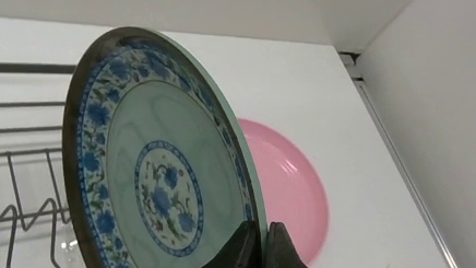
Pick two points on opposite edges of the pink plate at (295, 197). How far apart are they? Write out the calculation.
Real size ~ 16.5 cm
Opposite edges: (275, 131), (311, 259)
Apparent size = sqrt((311 - 275)**2 + (259 - 131)**2) = 133 px
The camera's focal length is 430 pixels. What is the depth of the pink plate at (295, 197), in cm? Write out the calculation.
Distance from the camera = focal length * real size / apparent size = 430 * 16.5 / 133 = 53.3 cm
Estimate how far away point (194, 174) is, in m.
0.172
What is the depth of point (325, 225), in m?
0.516
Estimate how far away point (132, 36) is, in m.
0.166
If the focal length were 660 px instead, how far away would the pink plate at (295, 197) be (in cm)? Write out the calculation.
Distance from the camera = focal length * real size / apparent size = 660 * 16.5 / 133 = 81.9 cm
